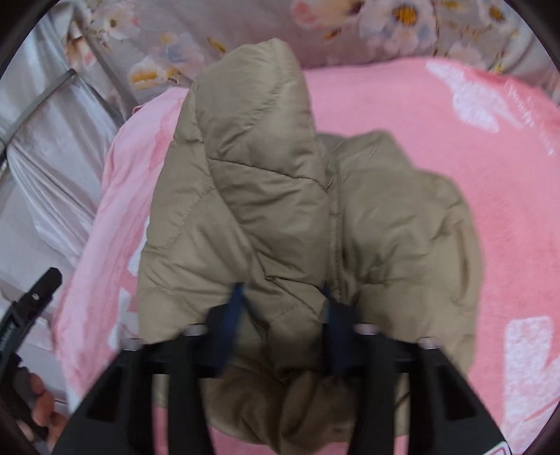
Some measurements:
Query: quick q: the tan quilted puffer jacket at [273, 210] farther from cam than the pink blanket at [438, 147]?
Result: No
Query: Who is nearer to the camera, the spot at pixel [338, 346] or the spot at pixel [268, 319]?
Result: The spot at pixel [338, 346]
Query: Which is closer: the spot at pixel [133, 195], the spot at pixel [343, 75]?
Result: The spot at pixel [343, 75]
